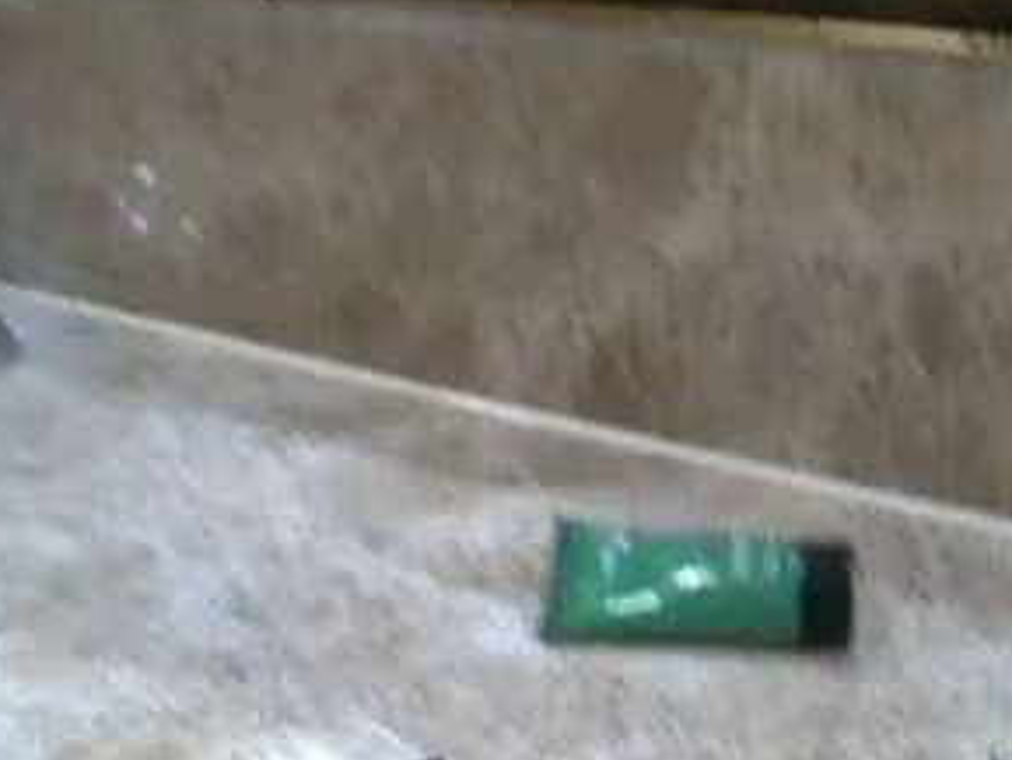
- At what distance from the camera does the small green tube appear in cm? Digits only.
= 36.7
